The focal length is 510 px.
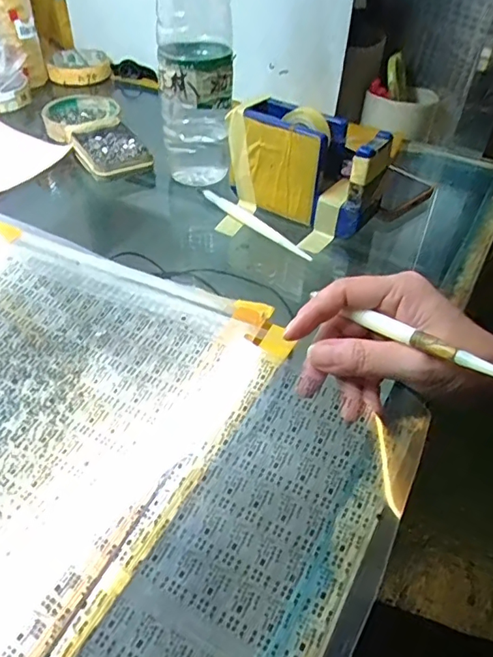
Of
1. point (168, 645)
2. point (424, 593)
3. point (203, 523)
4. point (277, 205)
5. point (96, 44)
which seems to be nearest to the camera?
point (168, 645)

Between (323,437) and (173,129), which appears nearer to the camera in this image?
(323,437)

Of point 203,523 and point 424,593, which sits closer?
point 203,523

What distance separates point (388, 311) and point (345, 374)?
4.4 centimetres

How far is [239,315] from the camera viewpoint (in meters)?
0.358

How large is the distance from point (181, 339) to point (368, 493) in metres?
0.142

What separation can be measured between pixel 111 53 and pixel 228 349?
62.4cm

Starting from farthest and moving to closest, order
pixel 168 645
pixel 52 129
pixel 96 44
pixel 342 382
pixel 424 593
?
pixel 424 593, pixel 96 44, pixel 52 129, pixel 342 382, pixel 168 645

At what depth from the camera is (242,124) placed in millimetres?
437

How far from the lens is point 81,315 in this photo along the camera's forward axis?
0.341 m

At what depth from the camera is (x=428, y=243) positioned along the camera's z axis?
71.0 cm

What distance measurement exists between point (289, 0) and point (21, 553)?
1.964ft

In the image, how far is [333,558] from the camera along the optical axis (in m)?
0.233

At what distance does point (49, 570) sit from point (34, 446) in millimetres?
69

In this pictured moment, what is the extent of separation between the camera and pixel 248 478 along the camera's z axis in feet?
0.853

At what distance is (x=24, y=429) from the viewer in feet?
0.936

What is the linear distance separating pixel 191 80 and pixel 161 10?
5.6cm

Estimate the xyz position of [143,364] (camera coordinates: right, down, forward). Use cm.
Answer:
(-6.3, 2.2, 31.1)

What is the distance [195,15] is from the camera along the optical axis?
0.447 m

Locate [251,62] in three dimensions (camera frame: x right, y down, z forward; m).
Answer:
(0.006, -0.346, 0.667)

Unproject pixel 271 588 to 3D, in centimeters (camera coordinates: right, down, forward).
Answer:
(1.1, 11.5, 22.7)

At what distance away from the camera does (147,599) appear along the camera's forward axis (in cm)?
22.5

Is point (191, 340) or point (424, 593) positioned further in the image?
point (424, 593)
